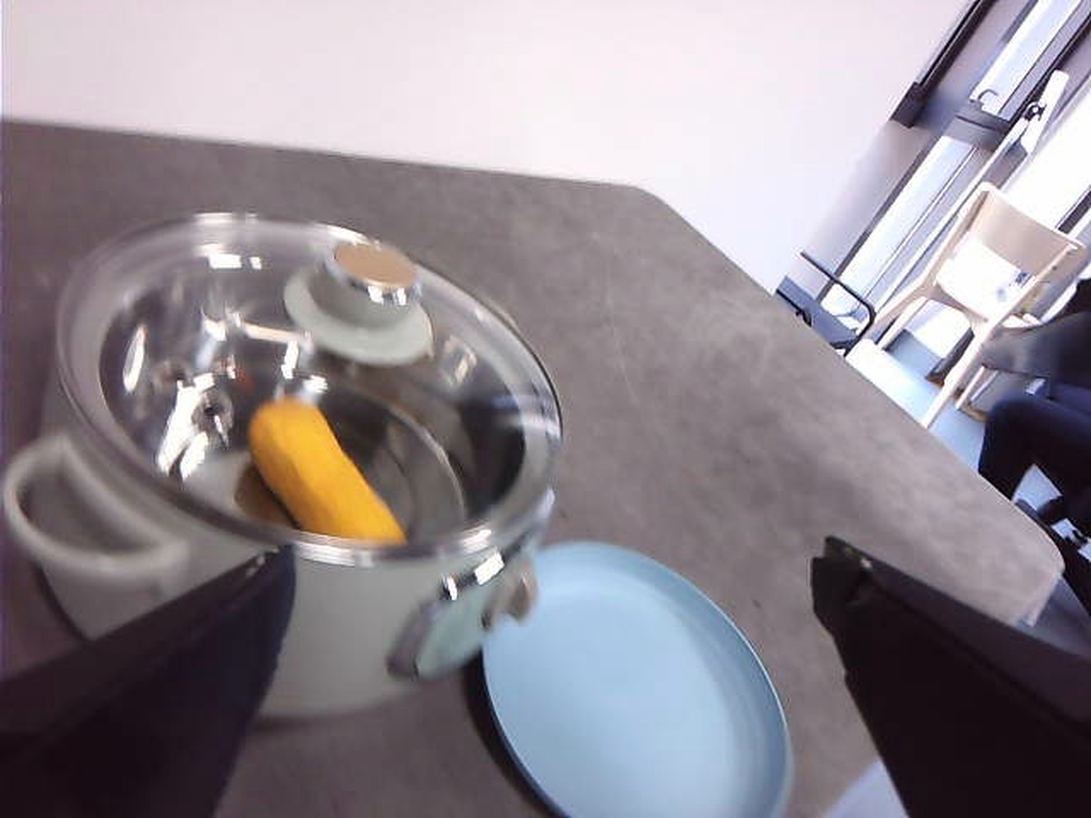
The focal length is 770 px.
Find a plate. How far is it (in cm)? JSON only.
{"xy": [638, 706], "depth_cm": 46.0}
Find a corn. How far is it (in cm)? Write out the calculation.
Position in the image: (300, 460)
Edge pixels: (286, 506), (350, 461)
Size in the image = √((350 - 286)² + (506 - 461)²) = 78 px
True size ≈ 3.8 cm
Distance = focal length · true size / size in the image = 770 · 3.8 / 78 = 37.5 cm
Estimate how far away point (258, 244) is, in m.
0.425
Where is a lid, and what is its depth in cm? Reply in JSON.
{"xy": [198, 319], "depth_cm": 40.4}
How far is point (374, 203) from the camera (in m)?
0.822
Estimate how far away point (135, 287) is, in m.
0.369
